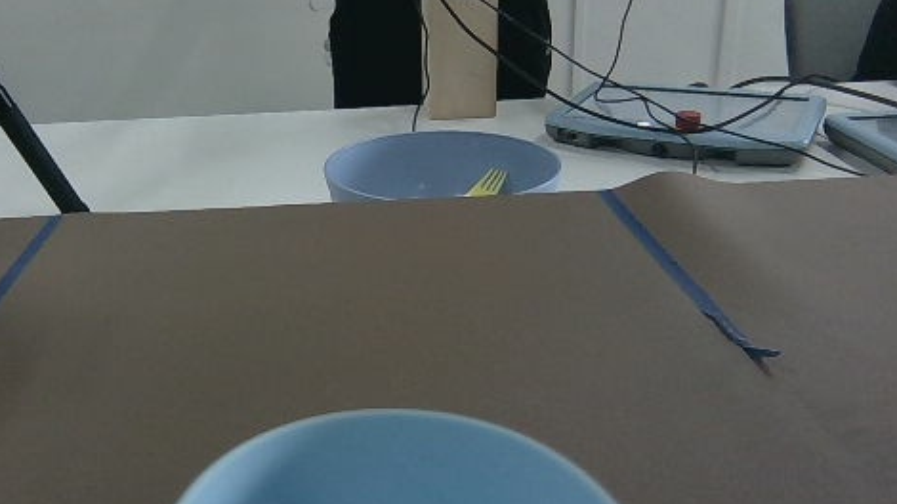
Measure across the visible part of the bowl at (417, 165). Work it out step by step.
Real size ~ 19.6 cm
Opposite edges: (325, 170), (557, 158)
Apparent size = sqrt((557 - 325)**2 + (170 - 158)**2) = 232 px
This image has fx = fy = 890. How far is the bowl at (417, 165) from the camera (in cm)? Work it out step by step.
Distance from the camera = focal length * real size / apparent size = 890 * 19.6 / 232 = 75.2 cm
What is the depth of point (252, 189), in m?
0.993
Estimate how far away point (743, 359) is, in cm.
42.3
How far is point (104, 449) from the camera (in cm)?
38.1
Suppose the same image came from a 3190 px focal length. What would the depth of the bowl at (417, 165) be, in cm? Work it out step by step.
Distance from the camera = focal length * real size / apparent size = 3190 * 19.6 / 232 = 269.5 cm
